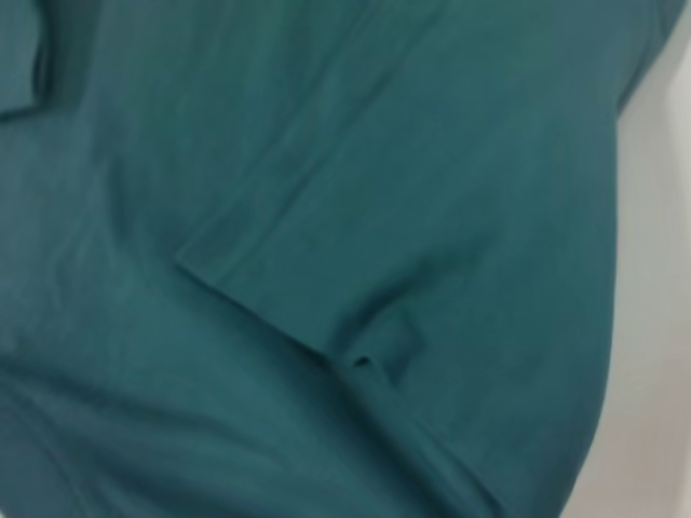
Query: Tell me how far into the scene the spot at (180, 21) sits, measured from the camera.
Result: 0.30 meters
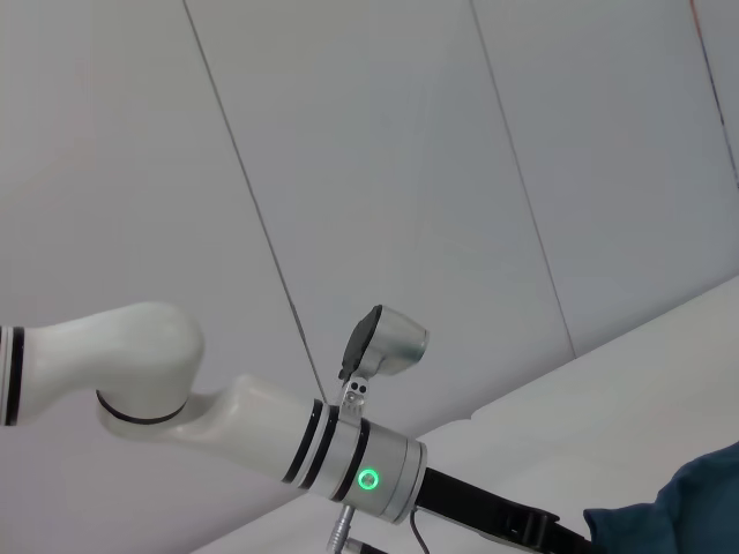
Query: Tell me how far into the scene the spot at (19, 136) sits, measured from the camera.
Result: 0.77 meters
